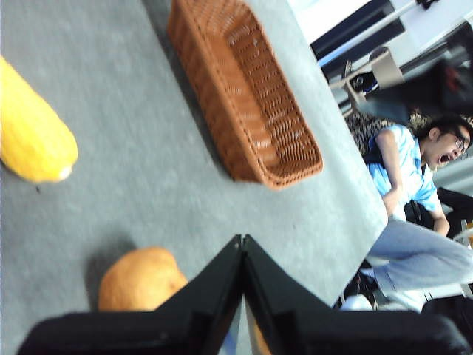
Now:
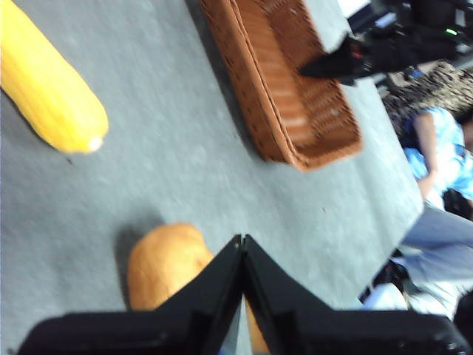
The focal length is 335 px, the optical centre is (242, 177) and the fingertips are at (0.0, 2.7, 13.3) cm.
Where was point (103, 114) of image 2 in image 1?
[73, 143]
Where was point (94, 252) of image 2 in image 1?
[64, 280]
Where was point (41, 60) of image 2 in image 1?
[12, 96]
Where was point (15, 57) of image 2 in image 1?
out of view
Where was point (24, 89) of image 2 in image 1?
out of view
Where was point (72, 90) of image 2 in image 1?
[42, 123]
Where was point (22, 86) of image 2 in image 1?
out of view
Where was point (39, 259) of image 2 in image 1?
[6, 290]
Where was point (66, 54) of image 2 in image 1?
[38, 88]
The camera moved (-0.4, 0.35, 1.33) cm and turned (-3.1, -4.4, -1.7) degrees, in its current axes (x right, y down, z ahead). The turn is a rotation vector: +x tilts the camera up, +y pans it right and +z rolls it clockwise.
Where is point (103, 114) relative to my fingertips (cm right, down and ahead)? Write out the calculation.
In image 1: (73, 143)
Lens distortion: small
Without the rotation = (73, 143) rotated by (3.1, 4.4, 1.7) degrees = (104, 122)
Parallax in y = 122 − 114 = 8 px, too small to triangulate
Estimated depth ≈ 23.9 cm
Right of the camera = (x − centre x) × depth ÷ focal length = (103 − 242) × 23.9 ÷ 335 = -9.9 cm
Down from the camera = (y − centre y) × depth ÷ focal length = (114 − 177) × 23.9 ÷ 335 = -4.5 cm
Offset = (right, down, depth) − fingertips = (-9.9, -4.5, 23.9) − (0.0, 2.7, 13.3) = (-9.9, -7.2, 10.6) cm
Between the fingers? no
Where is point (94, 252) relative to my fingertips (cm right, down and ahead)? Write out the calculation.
In image 1: (64, 280)
Lens distortion: small
Without the rotation = (64, 280) rotated by (3.1, 4.4, 1.7) degrees = (95, 252)
Parallax in x = 95 − 94 = 1 px, too small to triangulate
Estimated depth ≈ 23.5 cm
Right of the camera ≈ -10.2 cm
Down from the camera ≈ 5.2 cm
Offset = (right, down, depth) − fingertips = (-10.2, 5.2, 23.5) − (0.0, 2.7, 13.3) = (-10.2, 2.5, 10.2) cm
Between the fingers? no
